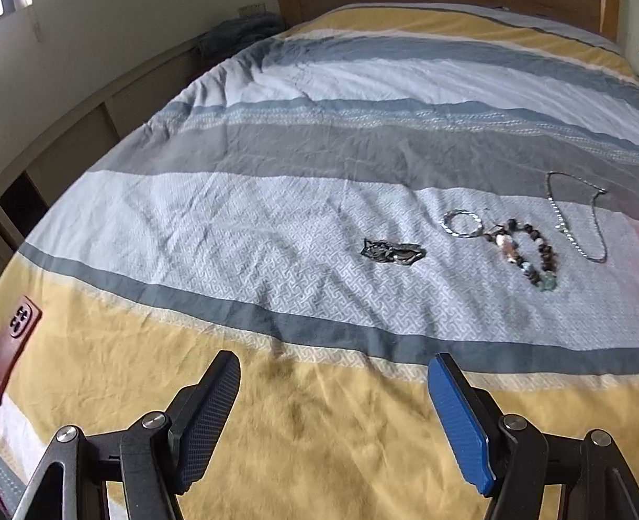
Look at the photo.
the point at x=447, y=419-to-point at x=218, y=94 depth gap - 57 centimeters.
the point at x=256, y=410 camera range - 20 centimeters.
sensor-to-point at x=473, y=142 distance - 39 centimeters.
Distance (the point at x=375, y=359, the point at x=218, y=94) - 70 centimeters.
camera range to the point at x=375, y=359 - 22 centimeters.
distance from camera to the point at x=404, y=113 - 47 centimeters.
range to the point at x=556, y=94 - 51 centimeters.
